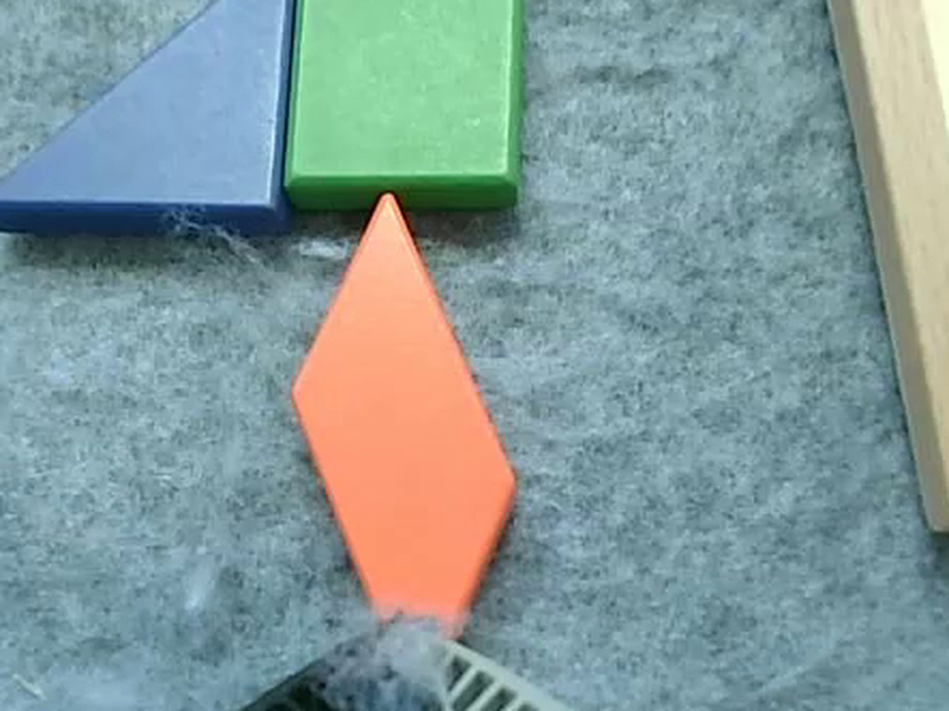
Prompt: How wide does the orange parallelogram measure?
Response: 2.5 centimetres

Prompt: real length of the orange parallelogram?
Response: 4.9 centimetres

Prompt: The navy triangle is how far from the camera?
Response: 14.4 centimetres

